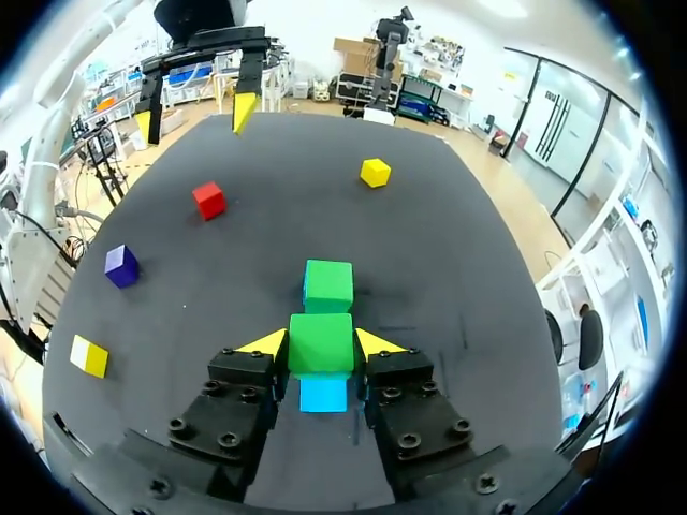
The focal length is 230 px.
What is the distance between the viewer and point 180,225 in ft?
0.77

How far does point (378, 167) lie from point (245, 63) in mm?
227

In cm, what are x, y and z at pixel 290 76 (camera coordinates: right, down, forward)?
(-64.5, -291.0, 293.8)

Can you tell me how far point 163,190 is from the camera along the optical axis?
0.28 m

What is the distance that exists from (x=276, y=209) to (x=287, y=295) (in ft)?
0.38

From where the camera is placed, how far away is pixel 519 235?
157.6 cm

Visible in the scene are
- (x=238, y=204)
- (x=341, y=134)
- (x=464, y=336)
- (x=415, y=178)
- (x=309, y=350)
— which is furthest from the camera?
(x=341, y=134)

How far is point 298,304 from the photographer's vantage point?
19.6 cm

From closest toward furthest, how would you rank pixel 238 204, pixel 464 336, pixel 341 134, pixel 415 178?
1. pixel 464 336
2. pixel 238 204
3. pixel 415 178
4. pixel 341 134

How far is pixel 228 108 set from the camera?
2.63 meters

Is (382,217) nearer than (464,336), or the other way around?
(464,336)

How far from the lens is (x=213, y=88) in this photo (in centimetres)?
291.6

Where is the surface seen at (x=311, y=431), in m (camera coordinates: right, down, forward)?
(-0.013, 0.135, 0.128)

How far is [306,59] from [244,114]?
157.44 inches

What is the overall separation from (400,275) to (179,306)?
223 millimetres

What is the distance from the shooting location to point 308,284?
5.65 inches

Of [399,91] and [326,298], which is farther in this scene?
[399,91]

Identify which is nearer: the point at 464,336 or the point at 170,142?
the point at 464,336

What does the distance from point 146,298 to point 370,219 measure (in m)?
0.27

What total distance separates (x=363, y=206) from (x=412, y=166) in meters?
0.18

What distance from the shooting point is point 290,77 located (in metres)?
2.94

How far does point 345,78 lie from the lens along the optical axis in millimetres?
2669

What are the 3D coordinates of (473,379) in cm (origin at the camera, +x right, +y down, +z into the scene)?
(13.9, 12.4, 15.8)
